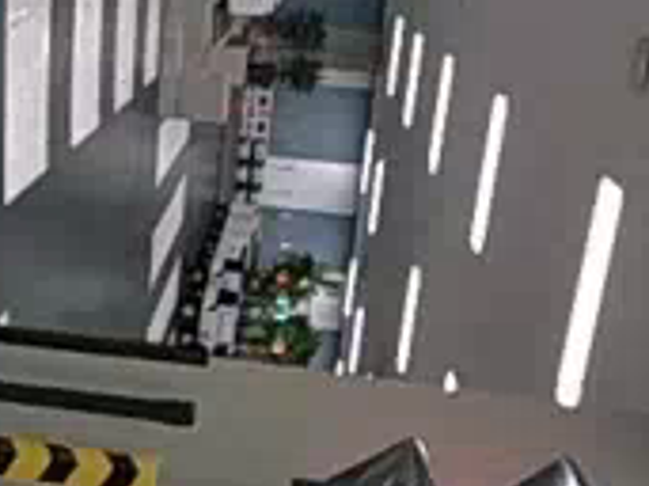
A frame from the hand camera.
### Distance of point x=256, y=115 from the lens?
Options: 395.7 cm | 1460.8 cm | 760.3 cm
1460.8 cm

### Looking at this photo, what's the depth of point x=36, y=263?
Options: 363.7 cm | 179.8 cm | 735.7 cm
363.7 cm

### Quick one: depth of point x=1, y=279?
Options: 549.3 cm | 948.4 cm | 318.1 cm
318.1 cm

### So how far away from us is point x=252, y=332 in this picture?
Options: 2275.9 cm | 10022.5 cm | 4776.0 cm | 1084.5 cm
1084.5 cm

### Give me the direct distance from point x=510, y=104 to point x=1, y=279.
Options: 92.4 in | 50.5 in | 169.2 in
169.2 in

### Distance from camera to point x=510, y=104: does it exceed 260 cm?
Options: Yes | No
Yes

